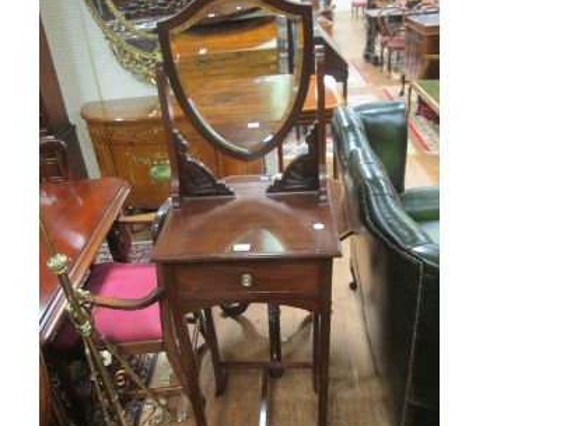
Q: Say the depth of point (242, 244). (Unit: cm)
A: 141.1 cm
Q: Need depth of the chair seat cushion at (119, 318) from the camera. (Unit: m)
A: 1.902 m
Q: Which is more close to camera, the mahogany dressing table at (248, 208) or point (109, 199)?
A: the mahogany dressing table at (248, 208)
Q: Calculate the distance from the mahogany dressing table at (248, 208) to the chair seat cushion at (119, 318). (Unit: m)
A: 0.656 m
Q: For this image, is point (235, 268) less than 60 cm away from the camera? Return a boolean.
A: false
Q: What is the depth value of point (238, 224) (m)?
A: 1.490 m
